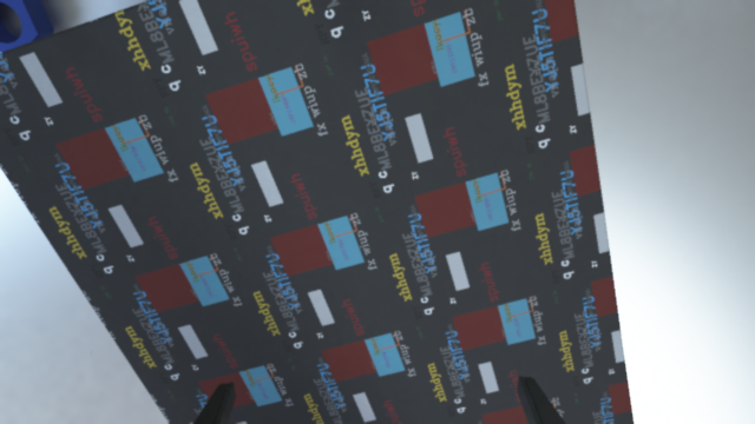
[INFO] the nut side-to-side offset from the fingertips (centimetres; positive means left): 14.4
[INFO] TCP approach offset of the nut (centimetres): 13.0
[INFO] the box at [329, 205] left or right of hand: left
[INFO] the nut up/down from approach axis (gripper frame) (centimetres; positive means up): 8.2
